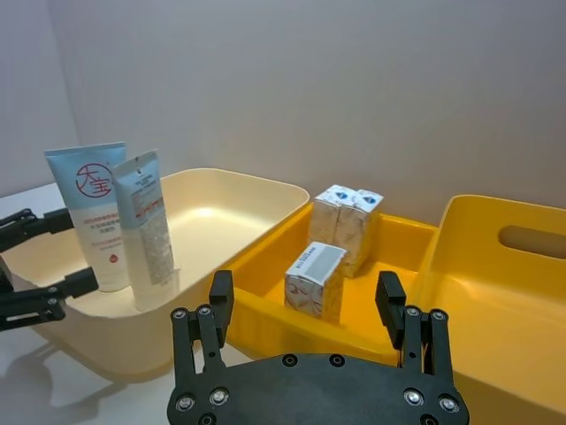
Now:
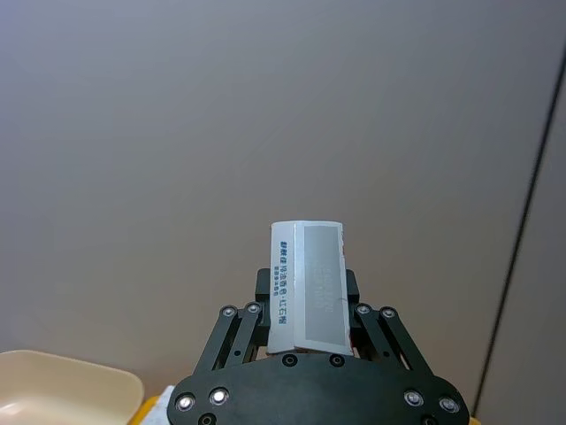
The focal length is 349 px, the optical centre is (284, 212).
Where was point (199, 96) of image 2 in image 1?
out of view
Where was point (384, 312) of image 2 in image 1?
on the gripper
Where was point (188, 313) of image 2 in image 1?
[354, 126]
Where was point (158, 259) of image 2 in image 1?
[334, 74]
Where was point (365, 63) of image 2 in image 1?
out of view
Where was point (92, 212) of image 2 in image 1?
[282, 34]
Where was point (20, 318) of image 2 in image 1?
[213, 142]
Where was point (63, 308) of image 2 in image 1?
[247, 131]
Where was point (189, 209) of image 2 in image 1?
[370, 18]
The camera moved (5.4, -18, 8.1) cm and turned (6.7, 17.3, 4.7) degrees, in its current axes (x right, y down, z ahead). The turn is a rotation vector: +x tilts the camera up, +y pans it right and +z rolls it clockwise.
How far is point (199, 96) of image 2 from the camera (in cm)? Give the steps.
In image 1: out of view, so can't triangulate
Depth ≈ 32.4 cm
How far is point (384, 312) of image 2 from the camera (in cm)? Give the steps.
In image 1: it moves with the camera, so can't triangulate
Depth ≈ 14.6 cm
